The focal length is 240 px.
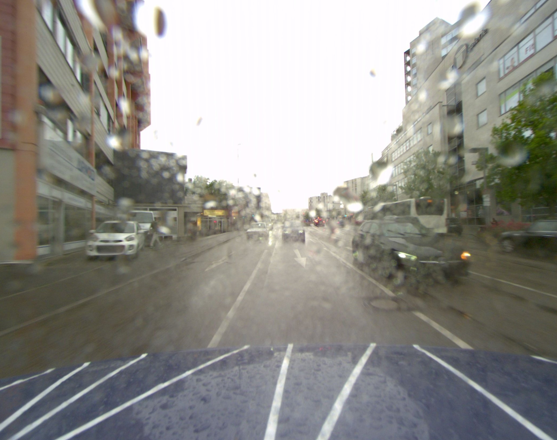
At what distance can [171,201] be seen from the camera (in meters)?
22.7

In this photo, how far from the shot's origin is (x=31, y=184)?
7.76 meters

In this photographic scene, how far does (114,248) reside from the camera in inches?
366

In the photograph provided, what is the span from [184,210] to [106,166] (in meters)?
6.82

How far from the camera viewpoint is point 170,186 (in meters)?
22.7

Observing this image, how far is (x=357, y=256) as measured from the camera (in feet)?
27.2

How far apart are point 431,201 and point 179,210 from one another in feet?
68.4

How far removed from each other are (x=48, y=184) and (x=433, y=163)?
37.4 meters

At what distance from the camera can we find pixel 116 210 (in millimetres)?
21328

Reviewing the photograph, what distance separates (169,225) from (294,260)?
1725cm

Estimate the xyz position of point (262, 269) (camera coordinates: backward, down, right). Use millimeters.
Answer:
(-8229, 1667, -488)

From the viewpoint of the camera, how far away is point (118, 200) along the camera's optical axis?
21.1 metres

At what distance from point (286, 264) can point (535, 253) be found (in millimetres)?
9050

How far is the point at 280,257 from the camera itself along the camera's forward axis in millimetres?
10589

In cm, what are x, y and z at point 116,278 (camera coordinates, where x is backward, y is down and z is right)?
(-756, 174, -479)

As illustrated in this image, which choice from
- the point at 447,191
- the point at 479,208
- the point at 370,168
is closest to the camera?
the point at 479,208

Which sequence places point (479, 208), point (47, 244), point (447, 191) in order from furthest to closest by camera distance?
point (447, 191), point (479, 208), point (47, 244)

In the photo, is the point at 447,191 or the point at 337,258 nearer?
the point at 337,258

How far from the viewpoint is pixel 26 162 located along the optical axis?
7.66 meters

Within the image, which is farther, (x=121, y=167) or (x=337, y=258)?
(x=121, y=167)

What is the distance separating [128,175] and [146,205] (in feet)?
9.23

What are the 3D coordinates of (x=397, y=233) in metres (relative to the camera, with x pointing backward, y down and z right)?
(-7.32, 0.42, 3.72)

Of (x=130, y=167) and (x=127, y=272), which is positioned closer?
(x=127, y=272)
